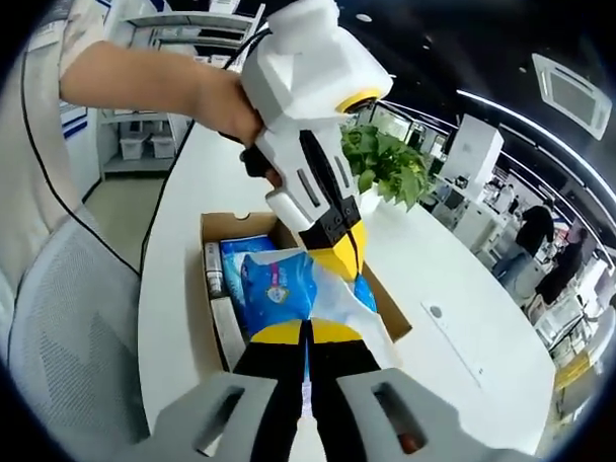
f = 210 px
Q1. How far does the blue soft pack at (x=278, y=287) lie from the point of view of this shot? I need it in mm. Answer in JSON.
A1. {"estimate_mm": 142}

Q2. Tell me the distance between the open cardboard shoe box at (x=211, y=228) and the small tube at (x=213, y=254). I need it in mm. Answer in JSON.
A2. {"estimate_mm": 49}

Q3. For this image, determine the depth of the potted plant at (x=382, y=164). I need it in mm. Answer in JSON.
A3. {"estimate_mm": 605}

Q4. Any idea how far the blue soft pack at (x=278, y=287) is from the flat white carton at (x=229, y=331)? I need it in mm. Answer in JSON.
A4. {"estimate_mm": 134}

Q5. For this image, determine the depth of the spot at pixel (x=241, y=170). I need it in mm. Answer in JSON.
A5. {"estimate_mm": 756}

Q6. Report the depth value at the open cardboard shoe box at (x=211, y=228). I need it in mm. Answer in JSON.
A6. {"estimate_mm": 363}

